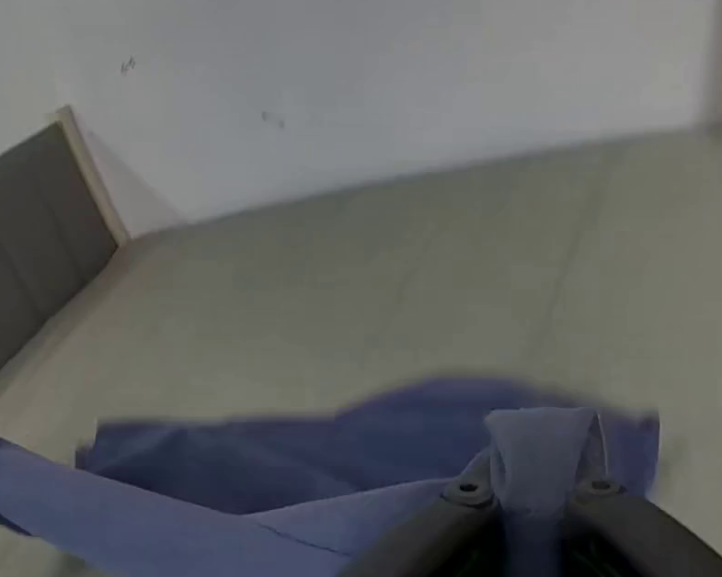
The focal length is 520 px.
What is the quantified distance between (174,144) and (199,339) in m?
0.634

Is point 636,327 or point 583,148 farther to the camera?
point 583,148

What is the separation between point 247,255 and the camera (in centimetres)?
92.2

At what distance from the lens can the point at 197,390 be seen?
0.620m

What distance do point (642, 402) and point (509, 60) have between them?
0.661 m

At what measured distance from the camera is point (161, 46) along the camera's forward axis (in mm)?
1038

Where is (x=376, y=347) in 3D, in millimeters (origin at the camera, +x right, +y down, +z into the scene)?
(15, 62, 555)

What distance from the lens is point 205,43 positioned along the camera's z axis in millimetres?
998

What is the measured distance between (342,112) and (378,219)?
268 mm

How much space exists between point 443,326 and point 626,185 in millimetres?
349

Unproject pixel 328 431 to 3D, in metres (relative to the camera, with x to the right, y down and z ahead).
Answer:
(-0.032, 0.122, 0.448)

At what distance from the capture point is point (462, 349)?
49.7cm

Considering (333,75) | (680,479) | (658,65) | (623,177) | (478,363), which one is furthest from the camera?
(333,75)

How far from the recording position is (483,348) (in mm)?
487

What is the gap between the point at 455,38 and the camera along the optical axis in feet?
2.679

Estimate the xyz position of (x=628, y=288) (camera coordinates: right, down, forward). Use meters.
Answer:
(0.263, 0.003, 0.470)

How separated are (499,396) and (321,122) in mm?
748

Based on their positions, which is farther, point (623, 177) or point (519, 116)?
point (519, 116)

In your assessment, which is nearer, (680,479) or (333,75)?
(680,479)

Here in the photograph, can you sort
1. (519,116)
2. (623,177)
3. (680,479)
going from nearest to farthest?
(680,479) < (623,177) < (519,116)

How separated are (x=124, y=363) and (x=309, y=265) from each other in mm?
321

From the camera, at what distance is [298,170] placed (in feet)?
3.591

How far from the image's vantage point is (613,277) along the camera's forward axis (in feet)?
1.618
